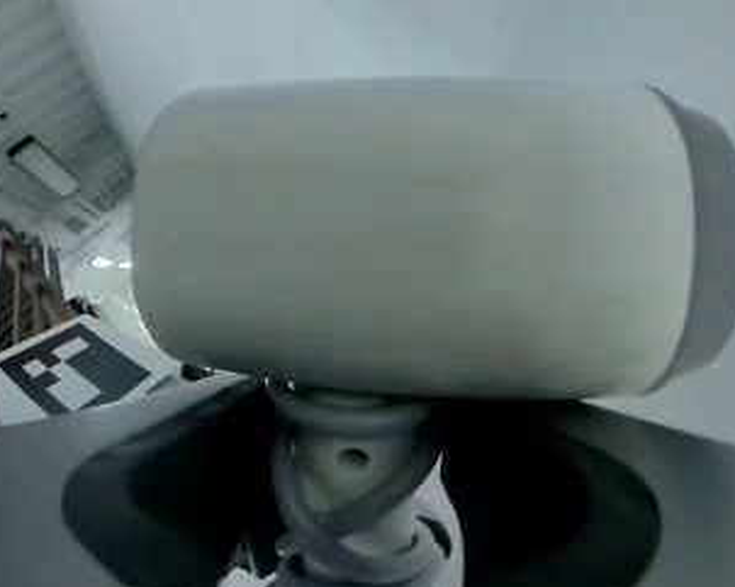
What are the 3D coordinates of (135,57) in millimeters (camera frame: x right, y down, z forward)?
(-669, -622, 786)

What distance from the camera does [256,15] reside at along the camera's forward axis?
1.090 ft

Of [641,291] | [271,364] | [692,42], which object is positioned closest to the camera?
[641,291]

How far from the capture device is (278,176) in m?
0.058

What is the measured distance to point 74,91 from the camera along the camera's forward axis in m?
1.913

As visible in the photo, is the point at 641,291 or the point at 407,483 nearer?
the point at 641,291

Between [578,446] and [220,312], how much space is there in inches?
2.64

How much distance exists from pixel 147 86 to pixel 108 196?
396.0 centimetres

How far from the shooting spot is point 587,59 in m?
0.170

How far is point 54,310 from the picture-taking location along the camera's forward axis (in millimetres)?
2587

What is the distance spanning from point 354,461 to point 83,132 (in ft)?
11.958

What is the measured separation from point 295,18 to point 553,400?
38.9cm

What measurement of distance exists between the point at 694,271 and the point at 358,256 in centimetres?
5.8

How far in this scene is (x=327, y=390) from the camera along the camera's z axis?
0.080 m

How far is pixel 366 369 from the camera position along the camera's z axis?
0.069 metres

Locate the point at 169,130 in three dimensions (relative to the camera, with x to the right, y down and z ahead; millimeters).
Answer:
(-40, -31, 63)

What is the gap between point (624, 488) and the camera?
49 millimetres

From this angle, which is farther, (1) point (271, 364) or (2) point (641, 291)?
(1) point (271, 364)

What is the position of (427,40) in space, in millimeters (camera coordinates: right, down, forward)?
(46, -189, 232)

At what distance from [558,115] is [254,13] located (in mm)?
433

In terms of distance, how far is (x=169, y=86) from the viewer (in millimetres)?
745

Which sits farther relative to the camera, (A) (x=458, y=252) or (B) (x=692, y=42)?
(B) (x=692, y=42)

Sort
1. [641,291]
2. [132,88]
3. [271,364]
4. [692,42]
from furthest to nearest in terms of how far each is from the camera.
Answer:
1. [132,88]
2. [692,42]
3. [271,364]
4. [641,291]
